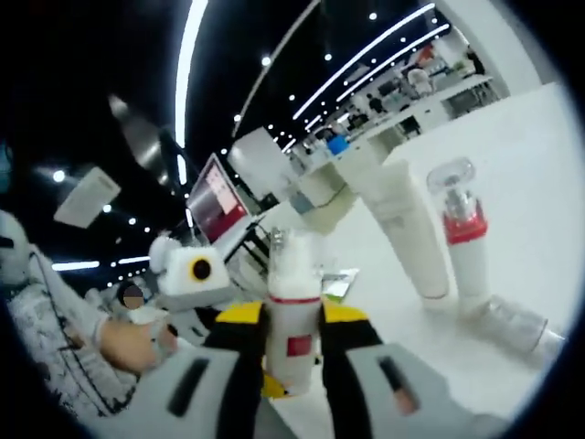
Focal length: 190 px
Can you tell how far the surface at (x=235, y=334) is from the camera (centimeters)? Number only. 6.9
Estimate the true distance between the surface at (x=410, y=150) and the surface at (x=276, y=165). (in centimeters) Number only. 399.0
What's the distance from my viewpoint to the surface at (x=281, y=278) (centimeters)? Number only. 9.9
